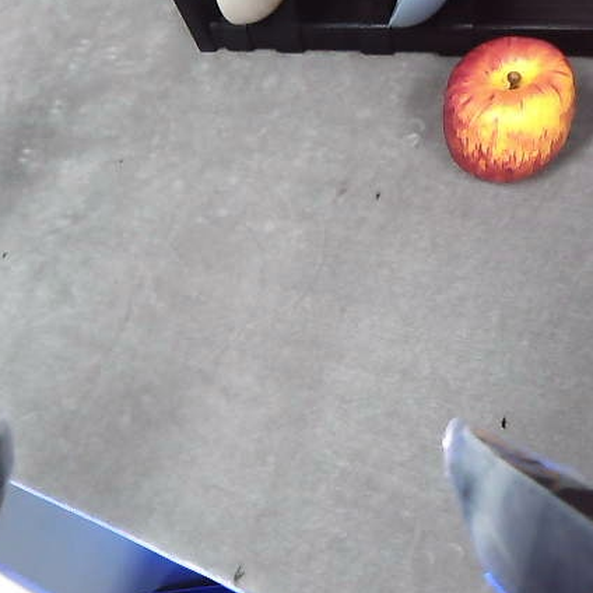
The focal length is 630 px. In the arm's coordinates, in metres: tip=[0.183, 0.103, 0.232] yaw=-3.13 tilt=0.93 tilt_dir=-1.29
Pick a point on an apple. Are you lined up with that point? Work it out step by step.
Apple: at (509, 108)
Where the gripper would land if it went straight down: (375, 576)
Error right in the image ≈ 0.102 m
Error up in the image ≈ 0.220 m
Image right, in the arm's axes = (cos(yaw), sin(yaw)) = (cos(-3.13), sin(-3.13)) = (-1.000, -0.012)
Image up, in the arm's axes = (-sin(yaw), cos(yaw)) = (0.012, -1.000)
Move = error right · image right + error up · image up = 0.102 · (-1.000, -0.012) + 0.220 · (0.012, -1.000) = (-0.099, -0.221) m
New position = tip + move = (0.183, 0.103) + (-0.099, -0.221) = (0.084, -0.118) m
Length of the move = √((-0.099)² + (-0.221)²) = 0.242 m
Lined up (within 0.02 m)? 0.242 ≥ 0.02, so no
